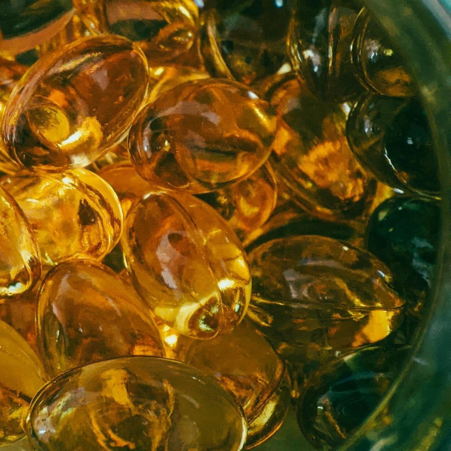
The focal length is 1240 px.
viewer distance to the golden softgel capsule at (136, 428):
8 centimeters
